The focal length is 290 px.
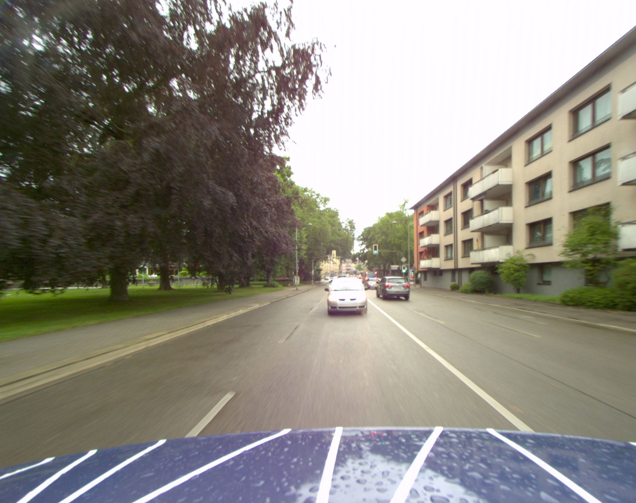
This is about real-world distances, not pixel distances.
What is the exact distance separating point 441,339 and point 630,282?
9062 millimetres

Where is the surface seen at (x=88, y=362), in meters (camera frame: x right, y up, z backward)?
(-4.44, -2.18, -5.94)

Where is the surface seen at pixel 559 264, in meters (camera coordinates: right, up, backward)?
(14.35, -0.76, -16.38)

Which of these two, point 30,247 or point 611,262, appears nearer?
point 30,247

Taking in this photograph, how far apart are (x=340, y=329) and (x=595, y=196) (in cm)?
1477

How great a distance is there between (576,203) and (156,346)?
65.4 feet

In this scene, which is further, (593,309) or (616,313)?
(593,309)

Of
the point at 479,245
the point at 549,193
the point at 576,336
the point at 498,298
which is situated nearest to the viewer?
the point at 576,336

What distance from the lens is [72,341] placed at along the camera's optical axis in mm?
7856

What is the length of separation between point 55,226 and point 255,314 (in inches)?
305

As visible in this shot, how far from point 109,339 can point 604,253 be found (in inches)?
721

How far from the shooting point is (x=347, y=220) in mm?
72775

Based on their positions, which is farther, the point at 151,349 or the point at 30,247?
the point at 30,247

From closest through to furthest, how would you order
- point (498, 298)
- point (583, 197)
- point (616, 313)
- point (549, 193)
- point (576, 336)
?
point (576, 336)
point (616, 313)
point (583, 197)
point (549, 193)
point (498, 298)

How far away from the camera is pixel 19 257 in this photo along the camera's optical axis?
395 inches

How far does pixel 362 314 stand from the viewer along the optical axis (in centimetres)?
1271

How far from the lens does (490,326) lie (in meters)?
9.16

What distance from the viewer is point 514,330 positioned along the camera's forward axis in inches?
333

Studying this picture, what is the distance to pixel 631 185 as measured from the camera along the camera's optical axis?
1161cm

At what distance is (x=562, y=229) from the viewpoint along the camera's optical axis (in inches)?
622

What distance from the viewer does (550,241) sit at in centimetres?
1687

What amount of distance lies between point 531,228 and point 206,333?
20.5 metres

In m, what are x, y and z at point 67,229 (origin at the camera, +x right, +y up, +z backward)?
(-7.29, 0.59, -9.41)
